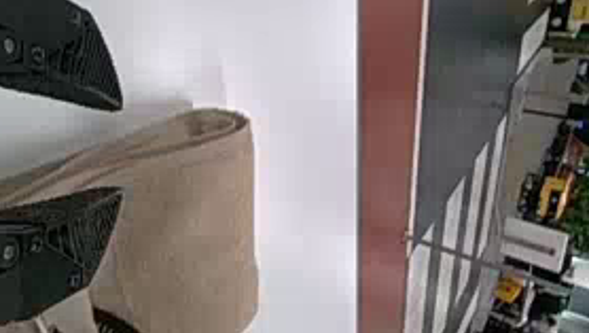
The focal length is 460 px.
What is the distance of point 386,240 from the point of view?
3404mm

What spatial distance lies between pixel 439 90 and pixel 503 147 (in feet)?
11.214

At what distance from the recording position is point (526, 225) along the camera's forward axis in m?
7.413

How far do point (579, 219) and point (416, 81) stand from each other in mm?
8292

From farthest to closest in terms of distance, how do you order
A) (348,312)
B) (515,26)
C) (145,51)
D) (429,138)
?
1. (515,26)
2. (429,138)
3. (348,312)
4. (145,51)

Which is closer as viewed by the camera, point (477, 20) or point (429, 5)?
point (429, 5)

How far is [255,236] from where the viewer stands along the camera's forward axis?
1.572 ft

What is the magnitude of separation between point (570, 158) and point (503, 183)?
16.856 ft

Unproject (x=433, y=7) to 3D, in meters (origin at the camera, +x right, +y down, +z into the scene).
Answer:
(0.924, -1.064, 3.053)

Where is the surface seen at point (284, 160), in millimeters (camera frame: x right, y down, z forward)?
(-11, -7, 487)

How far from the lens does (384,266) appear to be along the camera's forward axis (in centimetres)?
351.2

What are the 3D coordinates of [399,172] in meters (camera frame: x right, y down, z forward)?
(0.739, 0.042, 3.287)

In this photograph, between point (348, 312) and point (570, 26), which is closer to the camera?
point (348, 312)

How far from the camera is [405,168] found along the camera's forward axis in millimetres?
3382

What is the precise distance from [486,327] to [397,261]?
6410 millimetres

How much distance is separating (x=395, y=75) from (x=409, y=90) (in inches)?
12.01

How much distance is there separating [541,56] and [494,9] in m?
3.486

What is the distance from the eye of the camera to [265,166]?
1.517 ft

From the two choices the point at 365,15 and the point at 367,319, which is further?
the point at 367,319

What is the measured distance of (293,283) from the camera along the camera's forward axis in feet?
1.862

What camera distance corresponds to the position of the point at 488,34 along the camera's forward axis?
443.7cm

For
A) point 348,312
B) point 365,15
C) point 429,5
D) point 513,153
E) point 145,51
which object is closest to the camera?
point 145,51

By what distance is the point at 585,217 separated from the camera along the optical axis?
31.431ft
